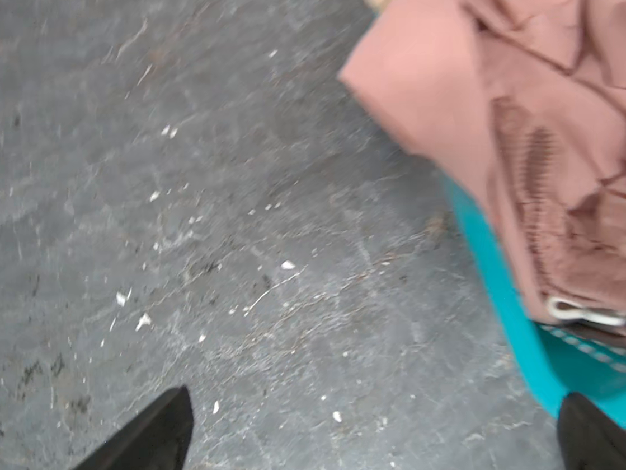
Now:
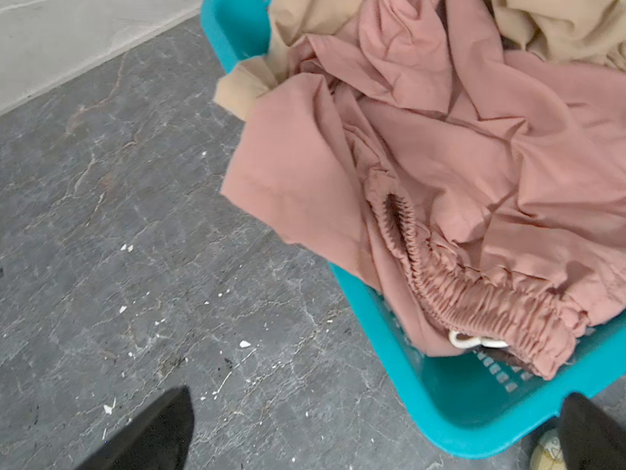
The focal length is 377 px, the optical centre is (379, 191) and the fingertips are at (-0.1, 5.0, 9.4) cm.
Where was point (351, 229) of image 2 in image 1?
[484, 156]
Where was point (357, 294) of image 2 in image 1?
[478, 228]
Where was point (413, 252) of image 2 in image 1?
[541, 199]
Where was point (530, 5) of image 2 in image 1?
out of view
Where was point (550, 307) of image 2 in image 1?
out of view
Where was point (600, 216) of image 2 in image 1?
out of view
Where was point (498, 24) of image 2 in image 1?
out of view
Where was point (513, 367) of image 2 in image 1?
[617, 349]
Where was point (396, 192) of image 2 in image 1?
[545, 127]
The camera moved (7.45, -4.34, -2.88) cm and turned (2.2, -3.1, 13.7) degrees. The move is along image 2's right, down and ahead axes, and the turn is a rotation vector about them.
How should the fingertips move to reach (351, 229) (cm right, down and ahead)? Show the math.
Match in image 1: (484, 156)
Lens distortion: small
With the camera's turn undone = (484, 156) rotated by (-2.2, 3.1, -13.7) degrees = (496, 143)
Disparity in x = 496 - 351 = 145 px
Pixels from centre = 496 - 379 = 117 px
Depth = (focal length * move right - pixels from centre * move ahead) / disparity = (377 * 7.45 - 117 * (-2.88)) / 145 = (2808.65 - (-336.96)) / 145 = 3145.61 / 145 = 21.7 cm
Right of the camera ≈ -1.6 cm
Down from the camera ≈ 2.0 cm
From the fingertips = (right, down, depth) - fingertips = (-1.6, 2.0, 21.7) - (-0.1, 5.0, 9.4) = (-1.5, -3.0, 12.3) cm
Between the fingers? no
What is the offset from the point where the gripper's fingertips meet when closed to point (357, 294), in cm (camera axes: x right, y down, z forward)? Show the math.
Match in image 1: (478, 228)
Lens distortion: small
With the camera's turn undone = (478, 228) rotated by (-2.2, 3.1, -13.7) degrees = (508, 216)
Disparity in x = 508 - 357 = 151 px
Pixels from centre = 508 - 379 = 129 px
Depth = (focal length * move right - pixels from centre * move ahead) / disparity = (377 * 7.45 - 129 * (-2.88)) / 151 = (2808.65 - (-371.52)) / 151 = 3180.17 / 151 = 21.1 cm
Right of the camera ≈ -1.2 cm
Down from the camera ≈ 5.4 cm
From the fingertips = (right, down, depth) - fingertips = (-1.2, 5.4, 21.1) - (-0.1, 5.0, 9.4) = (-1.1, 0.4, 11.7) cm
Between the fingers? no
